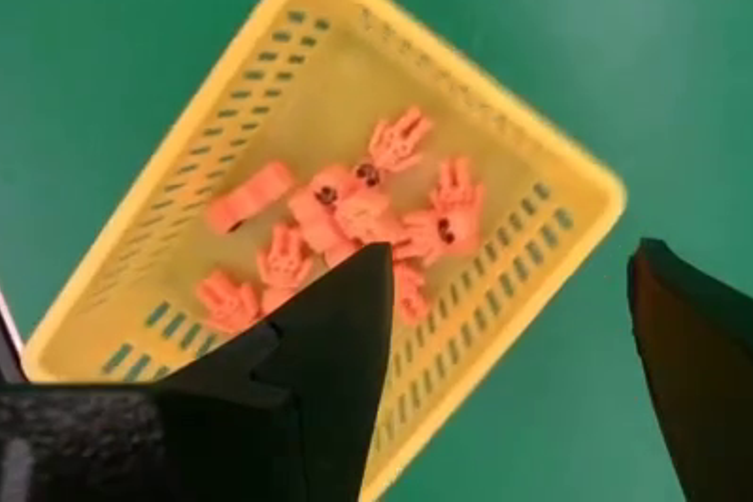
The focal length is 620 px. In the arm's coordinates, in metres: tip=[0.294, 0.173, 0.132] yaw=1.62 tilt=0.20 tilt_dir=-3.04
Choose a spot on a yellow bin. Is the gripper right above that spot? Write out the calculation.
Yellow bin: pixel (333, 59)
Spot straight below the gripper: (492, 168)
Offset right in the image ≈ -0.054 m
Offset up in the image ≈ 0.039 m
Image right, in the arm's axes = (cos(yaw), sin(yaw)) = (cos(1.62), sin(1.62)) = (-0.049, 0.999)
Image up, in the arm's axes = (-sin(yaw), cos(yaw)) = (-0.999, -0.049)
Move = offset right × image right + offset up × image up = -0.054 × (-0.049, 0.999) + 0.039 × (-0.999, -0.049) = (-0.036, -0.056) m
New position = tip + move = (0.294, 0.173) + (-0.036, -0.056) = (0.258, 0.117) m
Length of the move = √((-0.036)² + (-0.056)²) = 0.067 m
Lined up (within 0.02 m)? 0.067 ≥ 0.02, so no
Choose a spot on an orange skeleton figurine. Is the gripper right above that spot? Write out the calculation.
Orange skeleton figurine: pixel (229, 297)
Spot straight below the gripper: (492, 168)
Offset right in the image ≈ -0.094 m
Offset up in the image ≈ -0.045 m
Image right, in the arm's axes = (cos(yaw), sin(yaw)) = (cos(1.62), sin(1.62)) = (-0.049, 0.999)
Image up, in the arm's axes = (-sin(yaw), cos(yaw)) = (-0.999, -0.049)
Move = offset right × image right + offset up × image up = -0.094 × (-0.049, 0.999) + (-0.045) × (-0.999, -0.049) = (0.050, -0.092) m
New position = tip + move = (0.294, 0.173) + (0.050, -0.092) = (0.344, 0.081) m
Length of the move = √(0.050² + (-0.092)²) = 0.105 m
Lined up (within 0.02 m)? 0.105 ≥ 0.02, so no
